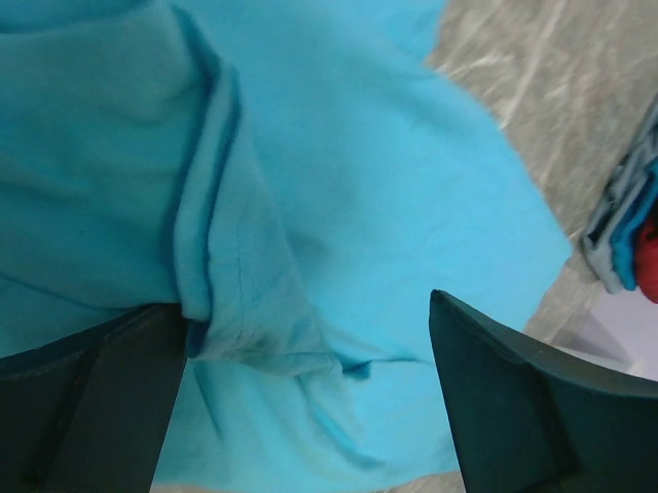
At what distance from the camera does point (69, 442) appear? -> Looks like 7.7 cm.
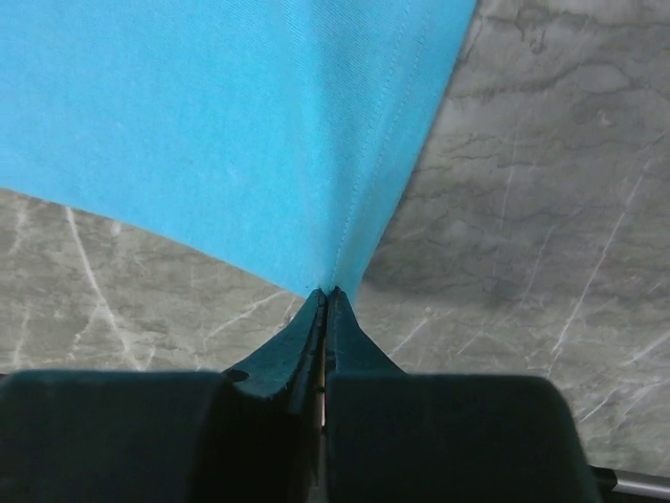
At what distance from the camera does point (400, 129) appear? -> Looks like 13.4 cm.
